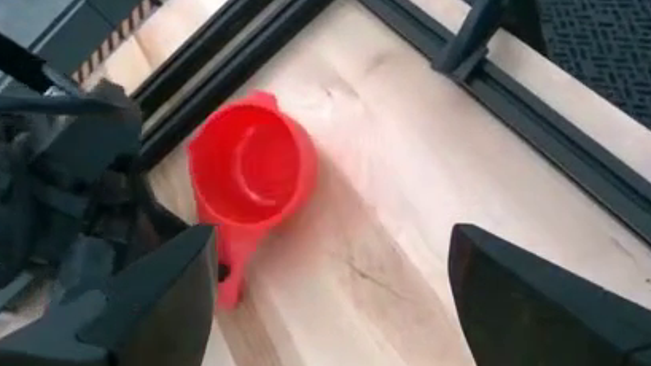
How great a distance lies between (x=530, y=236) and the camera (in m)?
0.283

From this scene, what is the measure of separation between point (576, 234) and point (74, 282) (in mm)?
257

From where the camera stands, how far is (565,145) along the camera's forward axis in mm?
284

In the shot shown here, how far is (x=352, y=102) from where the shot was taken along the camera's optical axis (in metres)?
0.370

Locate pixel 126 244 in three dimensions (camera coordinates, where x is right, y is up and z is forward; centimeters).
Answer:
(-10.9, -3.4, 27.5)

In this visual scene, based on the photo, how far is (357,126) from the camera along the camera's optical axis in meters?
0.360

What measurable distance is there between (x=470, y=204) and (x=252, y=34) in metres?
0.233

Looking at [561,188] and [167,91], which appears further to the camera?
[167,91]

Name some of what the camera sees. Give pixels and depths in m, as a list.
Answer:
- black frame rail (411, 13): 0.359 m
- red cup (247, 164): 0.358 m

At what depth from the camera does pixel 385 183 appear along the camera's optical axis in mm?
333

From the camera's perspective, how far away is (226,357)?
33.3cm

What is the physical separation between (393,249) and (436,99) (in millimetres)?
103

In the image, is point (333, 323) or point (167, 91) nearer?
point (333, 323)

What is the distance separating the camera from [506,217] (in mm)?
292

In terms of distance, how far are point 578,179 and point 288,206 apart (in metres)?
0.158

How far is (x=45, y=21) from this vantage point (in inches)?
100.22

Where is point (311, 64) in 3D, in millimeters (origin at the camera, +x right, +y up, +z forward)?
(-12, 93, 401)

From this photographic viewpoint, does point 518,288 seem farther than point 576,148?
No
